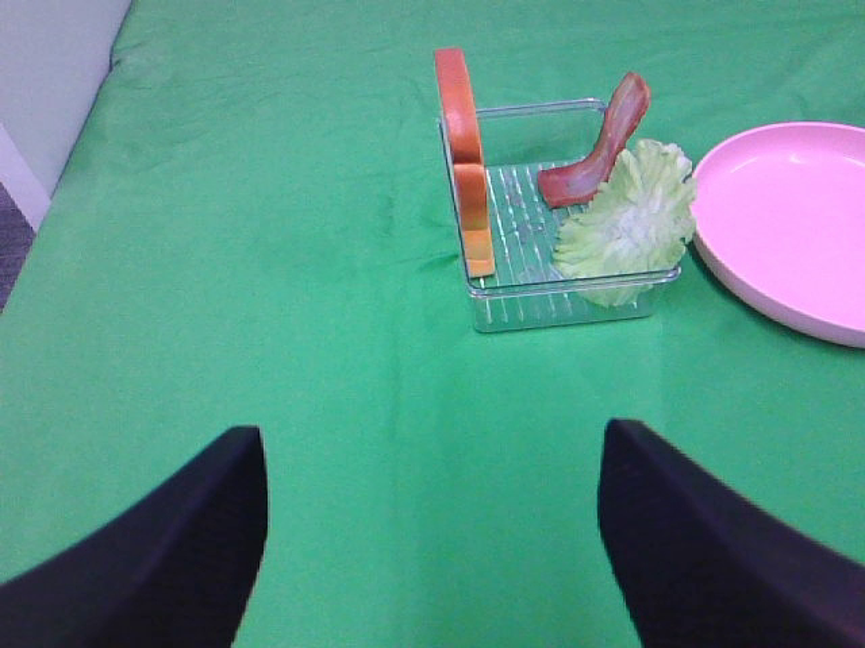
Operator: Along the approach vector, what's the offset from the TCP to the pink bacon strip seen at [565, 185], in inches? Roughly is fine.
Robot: 17 in
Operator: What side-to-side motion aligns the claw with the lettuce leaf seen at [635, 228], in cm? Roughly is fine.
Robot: right by 14 cm
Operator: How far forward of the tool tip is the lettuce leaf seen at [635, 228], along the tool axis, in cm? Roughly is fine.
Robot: 33 cm
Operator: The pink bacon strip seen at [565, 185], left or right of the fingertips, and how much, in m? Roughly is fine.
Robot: right by 0.11 m
